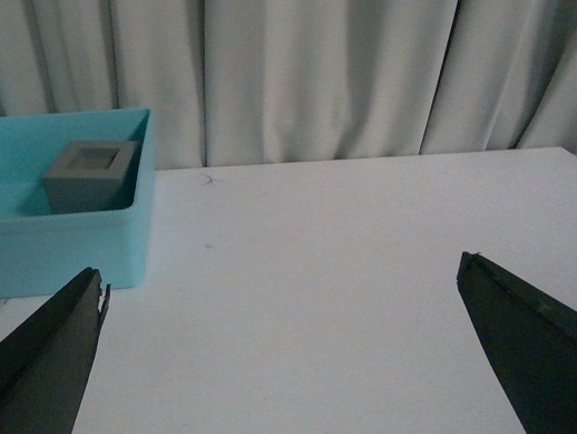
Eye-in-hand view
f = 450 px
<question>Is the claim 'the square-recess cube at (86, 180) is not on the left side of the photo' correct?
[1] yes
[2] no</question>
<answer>2</answer>
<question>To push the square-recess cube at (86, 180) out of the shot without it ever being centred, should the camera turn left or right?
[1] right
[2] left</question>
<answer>1</answer>
